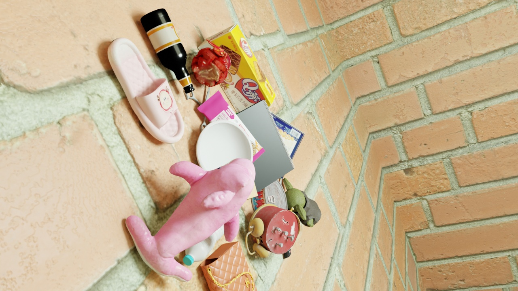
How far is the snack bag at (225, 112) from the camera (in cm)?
91.1
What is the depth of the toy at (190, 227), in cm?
65.0
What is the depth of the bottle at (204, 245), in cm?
74.3
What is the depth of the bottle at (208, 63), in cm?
91.5
